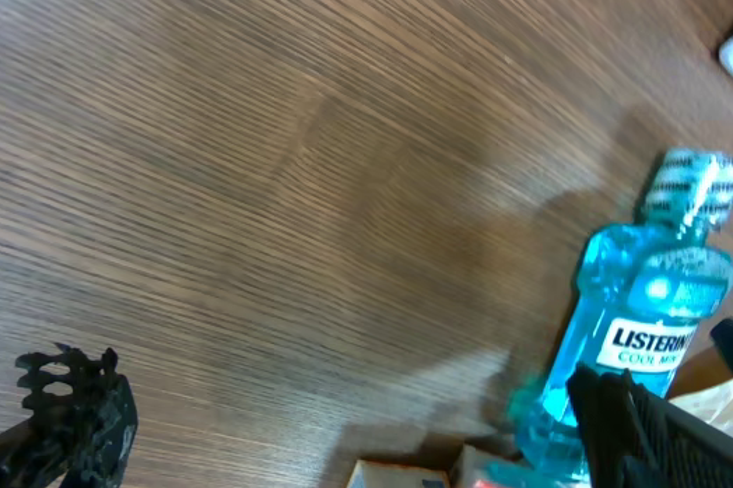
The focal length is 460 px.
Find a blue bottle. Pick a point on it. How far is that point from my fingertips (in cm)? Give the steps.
Where the fingertips would meet: pixel (360, 399), depth ≈ 9.5 cm
Blue bottle: pixel (653, 278), depth ≈ 19.6 cm
Forward = object depth - fingertip depth = 19.6 - 9.5 = 10.1 cm
Right of the fingertips ≈ 12.7 cm
Down from the fingertips ≈ -1.6 cm
Distance = √(forward² + right² + down²) = √(10.1² + 12.7² + (-1.6)²) = 16.3 cm
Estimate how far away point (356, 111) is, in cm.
16.9
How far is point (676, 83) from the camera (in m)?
0.209
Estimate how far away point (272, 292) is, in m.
0.183
